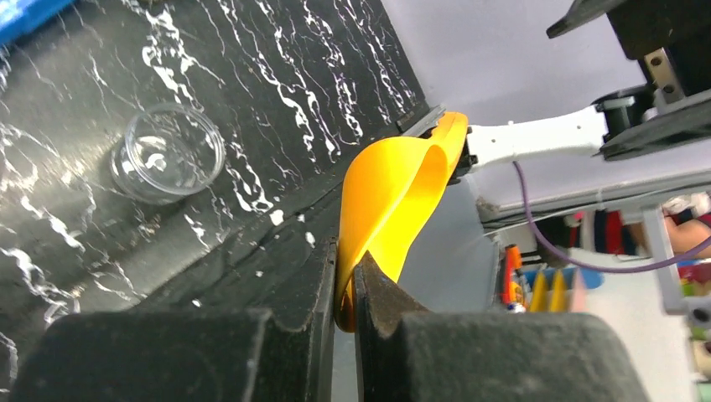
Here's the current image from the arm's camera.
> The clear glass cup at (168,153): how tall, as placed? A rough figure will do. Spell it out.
five centimetres
